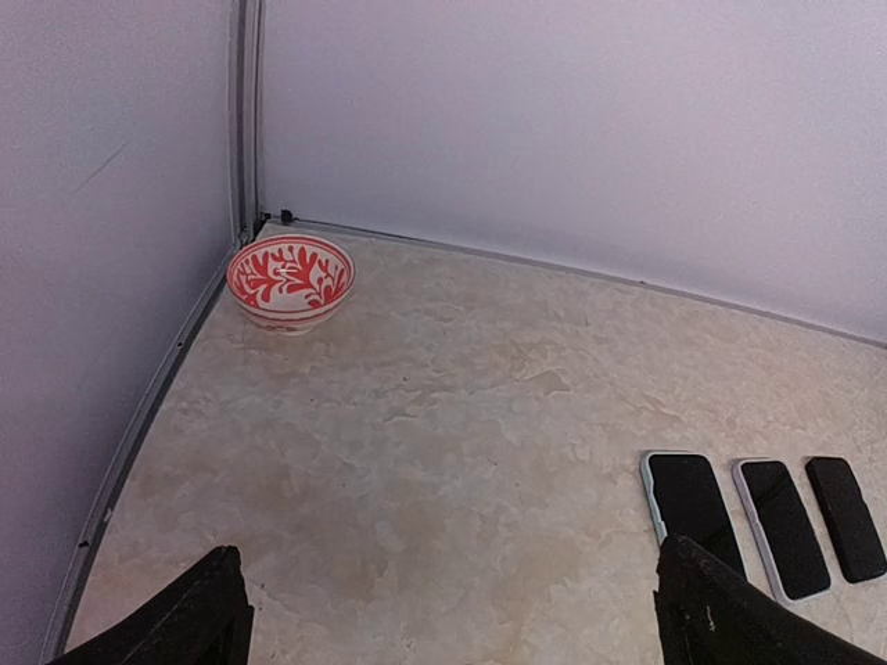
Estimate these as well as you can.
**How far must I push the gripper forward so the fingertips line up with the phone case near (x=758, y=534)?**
approx. 16.9 centimeters

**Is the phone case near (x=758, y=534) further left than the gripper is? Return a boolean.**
false

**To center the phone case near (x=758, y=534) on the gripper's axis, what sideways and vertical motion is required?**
right 27.6 centimeters; down 22.4 centimeters

